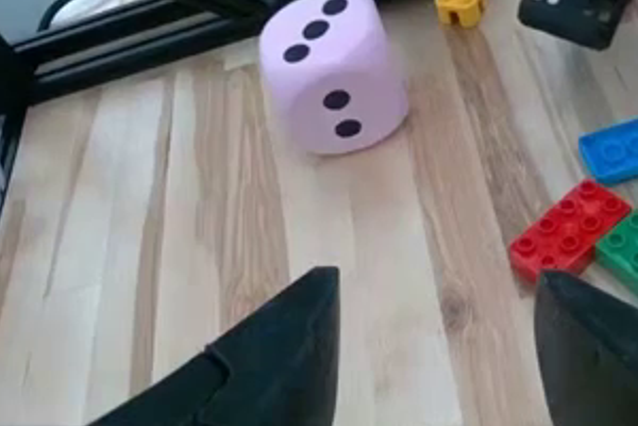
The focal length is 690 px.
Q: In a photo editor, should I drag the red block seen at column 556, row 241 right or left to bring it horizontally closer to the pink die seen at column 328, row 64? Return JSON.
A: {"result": "left"}
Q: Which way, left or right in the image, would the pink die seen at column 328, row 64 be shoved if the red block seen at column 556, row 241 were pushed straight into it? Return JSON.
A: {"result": "left"}
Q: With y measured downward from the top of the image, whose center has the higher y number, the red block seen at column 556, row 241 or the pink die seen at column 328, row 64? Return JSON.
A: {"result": "the red block"}
